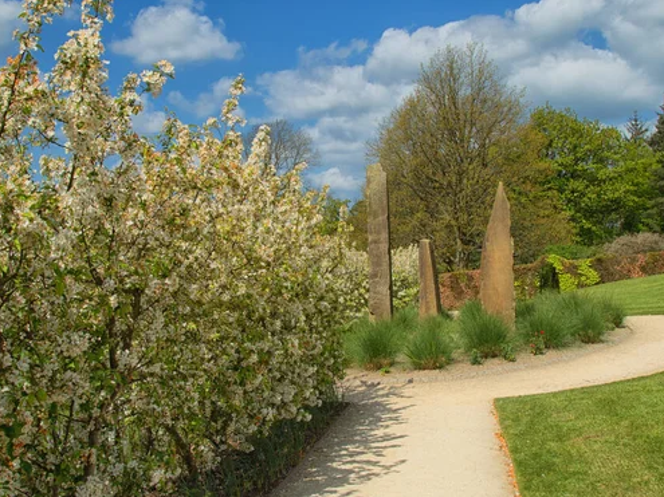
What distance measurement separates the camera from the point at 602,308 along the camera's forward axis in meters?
13.1

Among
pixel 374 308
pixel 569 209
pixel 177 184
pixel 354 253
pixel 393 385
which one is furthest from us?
pixel 569 209

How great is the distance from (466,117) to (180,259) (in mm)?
24237

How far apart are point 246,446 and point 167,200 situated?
8.45 feet

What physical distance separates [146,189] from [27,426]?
157 cm

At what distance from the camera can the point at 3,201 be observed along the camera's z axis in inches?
113

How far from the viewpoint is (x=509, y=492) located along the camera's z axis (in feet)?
18.2

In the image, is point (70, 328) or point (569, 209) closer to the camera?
point (70, 328)

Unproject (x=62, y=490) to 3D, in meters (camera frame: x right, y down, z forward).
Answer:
(-1.63, 1.47, 3.78)

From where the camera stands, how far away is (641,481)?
526 centimetres

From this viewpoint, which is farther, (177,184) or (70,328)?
(177,184)

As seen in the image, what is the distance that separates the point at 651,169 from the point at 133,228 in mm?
52153

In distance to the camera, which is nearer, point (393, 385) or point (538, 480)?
point (538, 480)

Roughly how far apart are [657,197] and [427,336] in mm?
44500

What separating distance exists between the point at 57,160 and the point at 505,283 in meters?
9.84

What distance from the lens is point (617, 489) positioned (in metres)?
5.18

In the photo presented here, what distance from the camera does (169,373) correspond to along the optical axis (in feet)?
15.4

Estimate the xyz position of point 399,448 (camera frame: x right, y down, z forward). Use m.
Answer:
(0.73, 2.20, 6.99)

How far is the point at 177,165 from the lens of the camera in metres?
4.69

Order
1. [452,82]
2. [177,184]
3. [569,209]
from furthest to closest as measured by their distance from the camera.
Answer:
[569,209] → [452,82] → [177,184]

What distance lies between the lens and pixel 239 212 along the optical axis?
5808mm

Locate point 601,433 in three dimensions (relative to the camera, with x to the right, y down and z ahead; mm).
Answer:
(2727, 1874, 6513)

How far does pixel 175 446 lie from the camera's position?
5.42m
